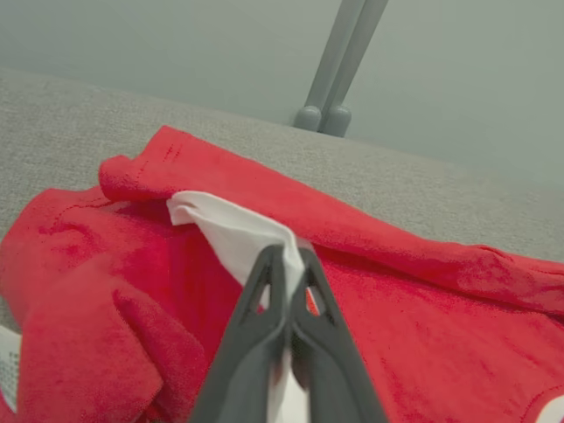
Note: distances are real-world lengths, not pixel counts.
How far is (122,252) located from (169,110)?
0.168 meters

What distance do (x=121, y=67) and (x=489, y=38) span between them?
514mm

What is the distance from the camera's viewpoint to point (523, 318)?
0.224 metres

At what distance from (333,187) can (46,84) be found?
0.675 feet

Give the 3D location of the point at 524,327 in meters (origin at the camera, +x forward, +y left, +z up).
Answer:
(0.219, -0.128, -0.061)

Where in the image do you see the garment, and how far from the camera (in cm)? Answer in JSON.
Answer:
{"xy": [415, 330], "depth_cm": 19.7}

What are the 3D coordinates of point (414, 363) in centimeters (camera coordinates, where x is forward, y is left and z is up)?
(18.4, -5.9, -6.7)

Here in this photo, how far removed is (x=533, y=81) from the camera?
683mm

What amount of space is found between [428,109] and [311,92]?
202 millimetres

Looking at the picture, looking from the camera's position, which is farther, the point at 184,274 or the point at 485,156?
the point at 485,156

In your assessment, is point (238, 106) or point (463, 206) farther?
point (238, 106)

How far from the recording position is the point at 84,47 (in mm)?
531

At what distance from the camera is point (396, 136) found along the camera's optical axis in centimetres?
72.2

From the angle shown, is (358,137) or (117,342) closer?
(117,342)

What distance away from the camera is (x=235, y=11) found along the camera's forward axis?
1.760 feet

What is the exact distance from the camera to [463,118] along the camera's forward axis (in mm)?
712

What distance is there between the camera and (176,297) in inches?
6.50

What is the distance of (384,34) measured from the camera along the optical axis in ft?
1.970
